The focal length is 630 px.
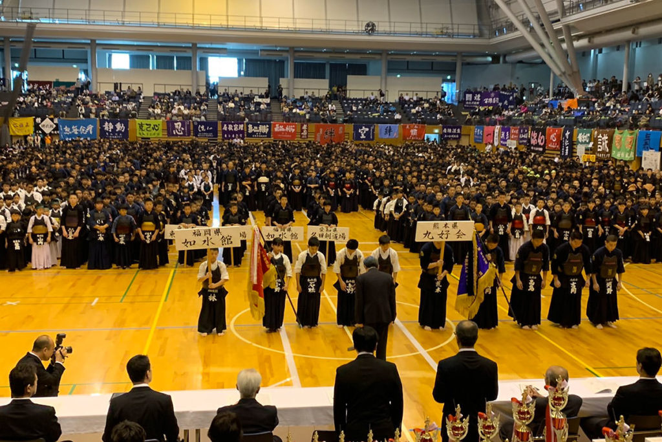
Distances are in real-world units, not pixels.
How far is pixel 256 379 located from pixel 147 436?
975 mm

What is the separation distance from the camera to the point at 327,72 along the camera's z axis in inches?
2491

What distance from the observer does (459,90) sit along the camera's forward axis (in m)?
60.3

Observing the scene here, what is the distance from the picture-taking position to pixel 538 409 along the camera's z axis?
218 inches

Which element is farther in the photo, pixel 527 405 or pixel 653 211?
pixel 653 211

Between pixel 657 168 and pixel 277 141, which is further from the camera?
pixel 277 141

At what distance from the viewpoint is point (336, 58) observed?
61.7 meters

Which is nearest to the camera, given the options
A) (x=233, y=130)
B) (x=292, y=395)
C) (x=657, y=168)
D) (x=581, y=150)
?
(x=292, y=395)

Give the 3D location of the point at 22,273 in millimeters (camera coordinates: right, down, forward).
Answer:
(-7659, 1299, 15750)

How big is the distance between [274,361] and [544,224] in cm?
930

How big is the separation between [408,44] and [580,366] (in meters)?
48.9

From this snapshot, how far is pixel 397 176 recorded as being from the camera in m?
25.4

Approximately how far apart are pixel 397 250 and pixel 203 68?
46.9 meters

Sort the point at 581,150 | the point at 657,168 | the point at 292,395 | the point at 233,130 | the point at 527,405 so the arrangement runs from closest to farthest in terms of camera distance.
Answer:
the point at 527,405 → the point at 292,395 → the point at 657,168 → the point at 581,150 → the point at 233,130

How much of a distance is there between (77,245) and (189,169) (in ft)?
30.3

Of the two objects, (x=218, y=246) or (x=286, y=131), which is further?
(x=286, y=131)

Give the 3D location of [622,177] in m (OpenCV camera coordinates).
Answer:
(10.81, -1.60, 23.52)

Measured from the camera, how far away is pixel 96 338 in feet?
37.2

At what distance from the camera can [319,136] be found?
44812 millimetres

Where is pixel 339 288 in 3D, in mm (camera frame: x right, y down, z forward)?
(152, 1265, 11945)

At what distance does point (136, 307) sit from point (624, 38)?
38532 mm

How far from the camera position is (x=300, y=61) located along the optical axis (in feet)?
206

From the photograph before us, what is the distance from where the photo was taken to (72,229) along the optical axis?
1611 cm
